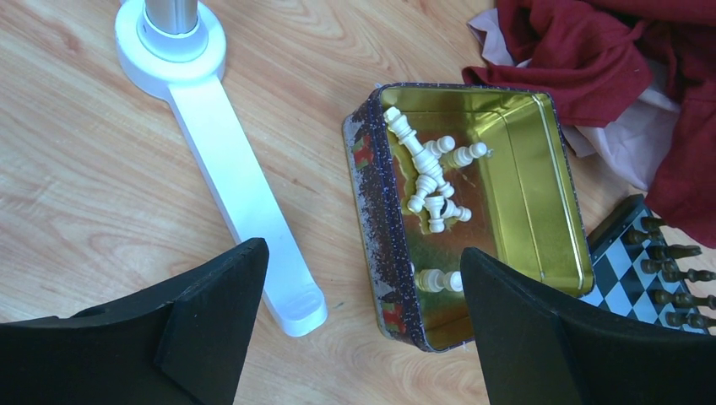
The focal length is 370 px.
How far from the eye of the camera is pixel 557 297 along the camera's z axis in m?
0.092

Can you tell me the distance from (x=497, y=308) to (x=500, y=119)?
0.272m

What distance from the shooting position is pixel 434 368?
10.74 inches

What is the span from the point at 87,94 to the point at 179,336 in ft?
0.637

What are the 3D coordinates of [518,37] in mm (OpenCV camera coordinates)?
(150, -164, 350)

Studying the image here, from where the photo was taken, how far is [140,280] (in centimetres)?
20.2

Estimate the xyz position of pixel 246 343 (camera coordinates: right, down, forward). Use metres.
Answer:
(-0.041, 0.048, 0.127)

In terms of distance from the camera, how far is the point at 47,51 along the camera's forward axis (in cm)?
20.1

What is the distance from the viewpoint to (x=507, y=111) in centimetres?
33.2

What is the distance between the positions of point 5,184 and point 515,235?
0.347m

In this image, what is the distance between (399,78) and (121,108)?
7.95 inches

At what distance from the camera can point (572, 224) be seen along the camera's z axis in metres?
0.293

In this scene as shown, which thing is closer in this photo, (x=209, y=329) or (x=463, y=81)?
(x=209, y=329)

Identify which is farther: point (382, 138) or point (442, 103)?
point (442, 103)

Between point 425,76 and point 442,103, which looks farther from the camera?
point 425,76

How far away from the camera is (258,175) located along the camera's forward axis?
0.220 m

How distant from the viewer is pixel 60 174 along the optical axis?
0.194 m

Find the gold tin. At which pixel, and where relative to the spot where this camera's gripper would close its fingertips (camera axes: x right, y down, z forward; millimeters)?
(523,194), offset (146, -29, 181)
